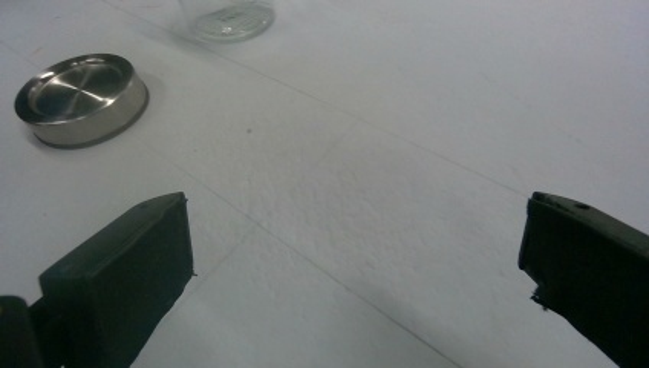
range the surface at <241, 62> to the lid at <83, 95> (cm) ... 11
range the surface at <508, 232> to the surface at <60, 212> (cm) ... 23
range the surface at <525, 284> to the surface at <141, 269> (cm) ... 15
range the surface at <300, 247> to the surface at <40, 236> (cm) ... 13
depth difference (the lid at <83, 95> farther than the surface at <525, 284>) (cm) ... 6
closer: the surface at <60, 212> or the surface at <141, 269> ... surface at <141, 269>
